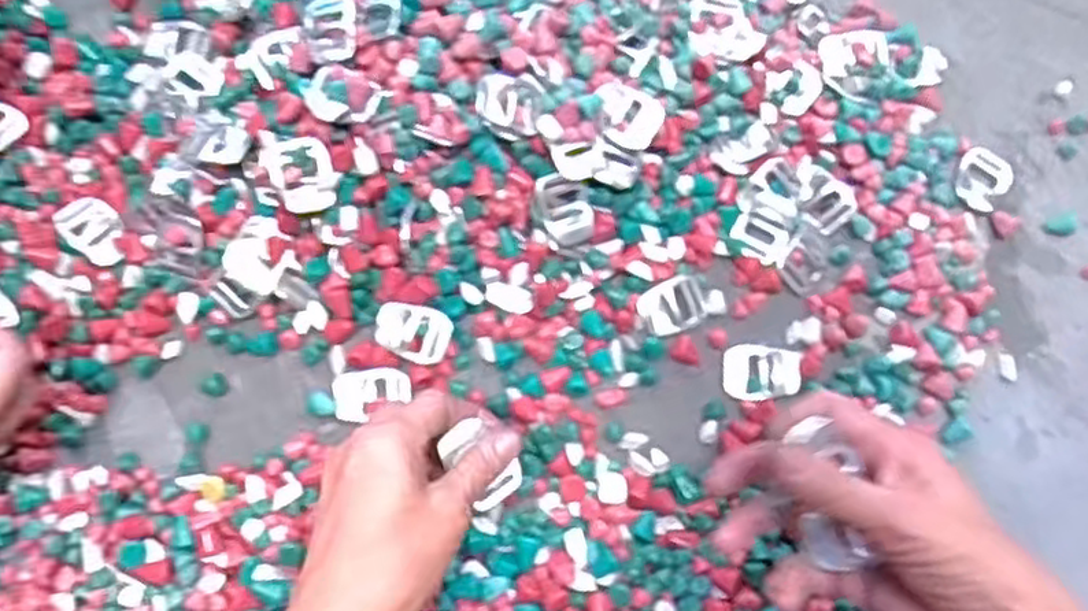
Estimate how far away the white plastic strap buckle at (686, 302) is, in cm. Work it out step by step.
Edge pixels: (641, 323), (719, 289)
Physical size ≈ 4.8 cm
Apparent size = sqrt((719 - 641)^2 + (323 - 289)^2) = 85 px
Focal length ≈ 920 px
Depth = focal length * physical size / apparent size = 920 * 4.8 / 85 = 52.0 cm
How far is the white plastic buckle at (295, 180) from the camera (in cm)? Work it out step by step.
Edge pixels: (267, 174), (340, 175)
Physical size ≈ 3.9 cm
Apparent size = sqrt((340 - 267)^2 + (175 - 174)^2) = 73 px
Depth = focal length * physical size / apparent size = 920 * 3.9 / 73 = 49.2 cm
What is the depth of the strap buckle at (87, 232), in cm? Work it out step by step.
Edge pixels: (54, 227), (123, 227)
Physical size ≈ 3.8 cm
Apparent size = 123 - 54 = 69 px
Depth = focal length * physical size / apparent size = 920 * 3.8 / 69 = 50.7 cm
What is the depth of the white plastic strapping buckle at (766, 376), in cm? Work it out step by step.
Edge pixels: (721, 372), (801, 372)
Physical size ≈ 4.4 cm
Apparent size = 801 - 721 = 80 px
Depth = focal length * physical size / apparent size = 920 * 4.4 / 80 = 50.6 cm
